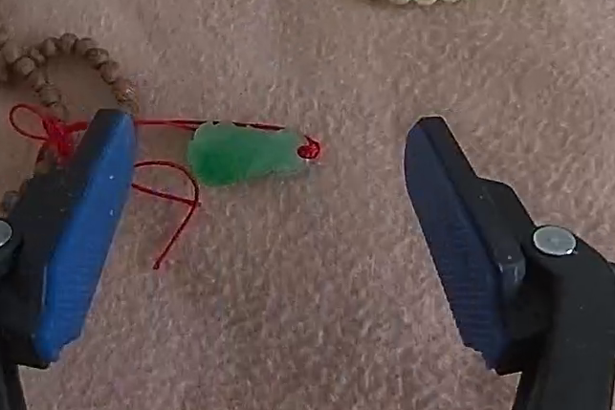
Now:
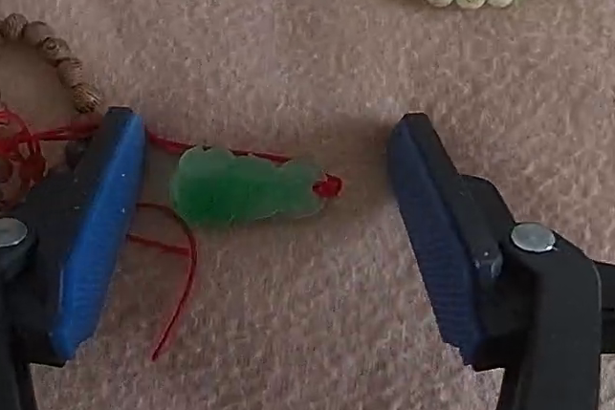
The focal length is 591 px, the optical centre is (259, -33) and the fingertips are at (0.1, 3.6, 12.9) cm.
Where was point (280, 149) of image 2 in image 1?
[273, 120]
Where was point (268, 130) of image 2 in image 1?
[263, 106]
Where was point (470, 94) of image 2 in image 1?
[428, 71]
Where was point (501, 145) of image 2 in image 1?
[456, 111]
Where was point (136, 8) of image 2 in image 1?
[162, 21]
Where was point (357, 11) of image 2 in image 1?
[334, 12]
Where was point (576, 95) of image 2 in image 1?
[518, 70]
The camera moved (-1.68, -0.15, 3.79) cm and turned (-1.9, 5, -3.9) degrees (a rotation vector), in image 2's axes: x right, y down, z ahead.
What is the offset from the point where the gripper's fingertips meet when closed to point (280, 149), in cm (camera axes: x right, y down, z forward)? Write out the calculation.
In image 1: (273, 120)
Lens distortion: small
Corrected for the turn = (273, 120) rotated by (1.9, -5, 3.9) degrees = (212, 98)
Disparity in x = 212 - 280 = -68 px
Pixels from centre = 212 - 259 = -47 px
Depth = (focal length · move right - pixels from centre · move ahead) / disparity = (591 · (-1.68) - (-47) · 3.79) / (-68) = (-992.88 - (-178.13)) / (-68) = -814.75 / (-68) = 12.0 cm
Right of the camera = (x - centre x) · depth / focal length = (280 - 259) · 12.0 / 591 = 0.4 cm
Down from the camera = (y - centre y) · depth / focal length = (149 - (-33)) · 12.0 / 591 = 3.7 cm
Offset = (right, down, depth) - fingertips = (0.4, 3.7, 12.0) - (0.1, 3.6, 12.9) = (0.3, 0.1, -0.9) cm
Between the fingers? yes
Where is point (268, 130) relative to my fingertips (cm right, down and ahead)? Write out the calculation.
In image 1: (263, 106)
Lens distortion: small
Corrected for the turn = (263, 106) rotated by (1.9, -5, 3.9) degrees = (203, 84)
Disparity in x = 203 - 268 = -65 px
Pixels from centre = 203 - 259 = -56 px
Depth = (focal length · move right - pixels from centre · move ahead) / disparity = (591 · (-1.68) - (-56) · 3.79) / (-65) = (-992.88 - (-212.24)) / (-65) = -780.64 / (-65) = 12.0 cm
Right of the camera = (x - centre x) · depth / focal length = (268 - 259) · 12.0 / 591 = 0.2 cm
Down from the camera = (y - centre y) · depth / focal length = (130 - (-33)) · 12.0 / 591 = 3.3 cm
Offset = (right, down, depth) - fingertips = (0.2, 3.3, 12.0) - (0.1, 3.6, 12.9) = (0.1, -0.3, -0.9) cm
Between the fingers? yes
